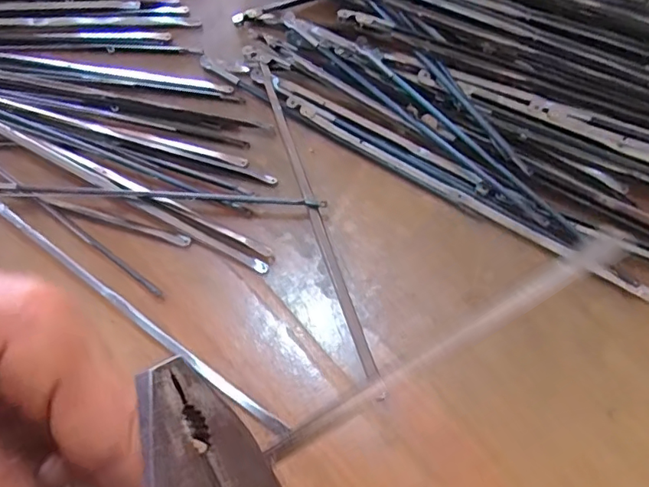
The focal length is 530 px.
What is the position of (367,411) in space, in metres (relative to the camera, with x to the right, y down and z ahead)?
(0.017, 0.067, 0.214)

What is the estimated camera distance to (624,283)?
230 mm

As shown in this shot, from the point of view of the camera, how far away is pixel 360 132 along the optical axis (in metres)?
0.268

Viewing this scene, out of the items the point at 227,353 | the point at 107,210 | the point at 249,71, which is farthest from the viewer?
the point at 249,71

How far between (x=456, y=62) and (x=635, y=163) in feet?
0.318

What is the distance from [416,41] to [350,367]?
15.9 cm

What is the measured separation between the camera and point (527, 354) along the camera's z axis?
0.722 ft

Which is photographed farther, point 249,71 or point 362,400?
point 249,71

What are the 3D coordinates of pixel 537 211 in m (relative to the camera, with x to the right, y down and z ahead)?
(0.098, -0.015, 0.247)

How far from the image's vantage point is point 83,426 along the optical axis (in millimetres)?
135

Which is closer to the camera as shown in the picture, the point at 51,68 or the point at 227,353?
the point at 227,353

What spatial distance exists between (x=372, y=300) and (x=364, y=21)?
13.6 centimetres

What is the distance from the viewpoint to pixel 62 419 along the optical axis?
135 mm

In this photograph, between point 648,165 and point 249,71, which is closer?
point 648,165

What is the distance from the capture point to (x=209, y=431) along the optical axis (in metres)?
0.099

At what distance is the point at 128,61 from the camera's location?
298 millimetres

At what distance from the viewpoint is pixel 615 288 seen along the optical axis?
0.762 ft

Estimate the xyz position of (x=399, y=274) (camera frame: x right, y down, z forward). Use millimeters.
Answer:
(33, 14, 239)

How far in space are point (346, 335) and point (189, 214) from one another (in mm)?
93

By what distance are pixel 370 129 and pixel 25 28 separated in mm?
212

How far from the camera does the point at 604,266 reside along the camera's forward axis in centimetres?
23.4

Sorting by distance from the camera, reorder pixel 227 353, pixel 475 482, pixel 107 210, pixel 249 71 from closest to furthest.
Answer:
pixel 475 482
pixel 227 353
pixel 107 210
pixel 249 71

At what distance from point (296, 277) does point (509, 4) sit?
6.78 inches
